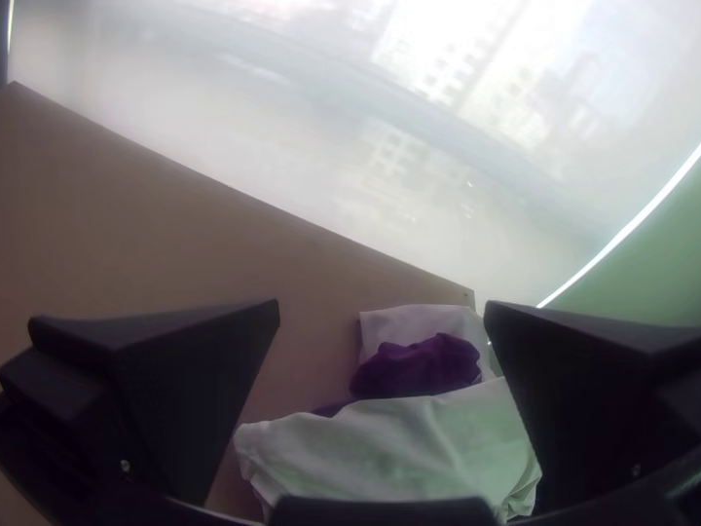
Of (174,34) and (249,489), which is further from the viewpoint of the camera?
(174,34)

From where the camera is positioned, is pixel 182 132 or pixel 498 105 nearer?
pixel 498 105

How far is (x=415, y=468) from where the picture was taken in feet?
0.778

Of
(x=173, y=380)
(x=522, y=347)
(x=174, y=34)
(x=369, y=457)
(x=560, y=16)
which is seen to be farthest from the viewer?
(x=174, y=34)

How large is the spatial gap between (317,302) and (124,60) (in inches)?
25.87

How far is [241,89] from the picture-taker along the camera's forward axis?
526 millimetres

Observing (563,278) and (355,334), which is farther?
(563,278)

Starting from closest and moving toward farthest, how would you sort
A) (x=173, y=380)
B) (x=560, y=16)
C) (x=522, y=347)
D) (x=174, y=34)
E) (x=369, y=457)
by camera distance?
(x=173, y=380)
(x=522, y=347)
(x=369, y=457)
(x=560, y=16)
(x=174, y=34)

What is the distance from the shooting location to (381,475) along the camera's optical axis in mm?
236

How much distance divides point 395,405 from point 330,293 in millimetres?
236

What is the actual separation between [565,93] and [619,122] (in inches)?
5.21

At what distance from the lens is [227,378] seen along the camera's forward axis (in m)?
0.078

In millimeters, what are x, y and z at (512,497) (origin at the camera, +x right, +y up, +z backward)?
(171, -276, -279)

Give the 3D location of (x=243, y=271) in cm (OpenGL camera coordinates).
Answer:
(-14.6, -1.4, -44.5)

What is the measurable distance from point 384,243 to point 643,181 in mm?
590

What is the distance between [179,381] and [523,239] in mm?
723

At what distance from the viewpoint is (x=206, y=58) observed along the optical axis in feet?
1.606

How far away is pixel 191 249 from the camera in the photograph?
0.427m

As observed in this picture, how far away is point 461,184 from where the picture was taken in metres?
0.591

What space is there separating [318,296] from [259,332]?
37.5 cm

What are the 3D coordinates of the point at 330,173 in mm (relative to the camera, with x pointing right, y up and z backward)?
(-40, 170, -626)

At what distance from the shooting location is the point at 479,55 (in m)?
0.411

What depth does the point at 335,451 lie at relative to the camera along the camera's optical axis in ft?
0.819
